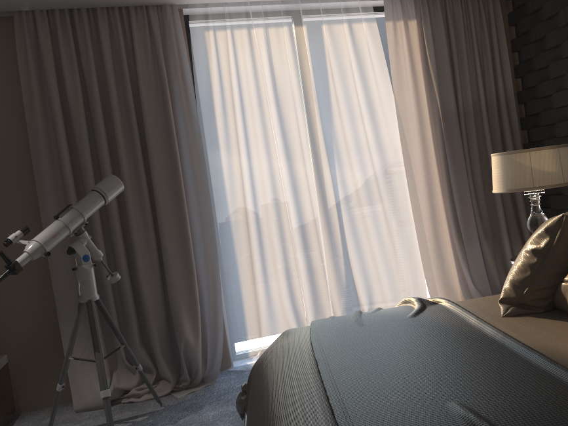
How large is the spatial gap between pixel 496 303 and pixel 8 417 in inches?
119

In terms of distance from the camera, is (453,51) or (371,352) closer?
(371,352)

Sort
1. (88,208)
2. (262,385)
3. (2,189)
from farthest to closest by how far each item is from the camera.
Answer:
(2,189), (88,208), (262,385)

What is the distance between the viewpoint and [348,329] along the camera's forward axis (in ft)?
7.32

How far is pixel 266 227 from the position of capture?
4.05 m

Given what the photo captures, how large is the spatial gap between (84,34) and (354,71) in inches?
72.4

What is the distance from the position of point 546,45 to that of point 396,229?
166cm

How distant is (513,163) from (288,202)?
165cm

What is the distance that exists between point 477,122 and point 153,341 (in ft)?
9.37

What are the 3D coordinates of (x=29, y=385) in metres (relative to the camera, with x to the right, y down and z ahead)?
(-1.61, 1.10, 3.86)

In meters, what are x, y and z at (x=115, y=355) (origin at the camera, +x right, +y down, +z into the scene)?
(-1.08, 0.91, 3.83)

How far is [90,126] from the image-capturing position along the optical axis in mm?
3840

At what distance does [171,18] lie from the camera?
389cm

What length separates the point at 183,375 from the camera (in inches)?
153

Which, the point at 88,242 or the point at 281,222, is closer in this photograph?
the point at 88,242

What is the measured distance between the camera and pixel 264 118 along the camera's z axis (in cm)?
402

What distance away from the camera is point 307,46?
4147 mm

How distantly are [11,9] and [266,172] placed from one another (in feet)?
6.10

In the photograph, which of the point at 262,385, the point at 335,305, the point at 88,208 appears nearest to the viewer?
the point at 262,385

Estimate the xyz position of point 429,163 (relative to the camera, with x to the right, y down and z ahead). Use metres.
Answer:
(1.09, -0.37, 4.23)

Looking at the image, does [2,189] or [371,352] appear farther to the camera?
[2,189]

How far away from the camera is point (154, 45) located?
3.86 meters

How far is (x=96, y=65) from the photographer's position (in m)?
3.83
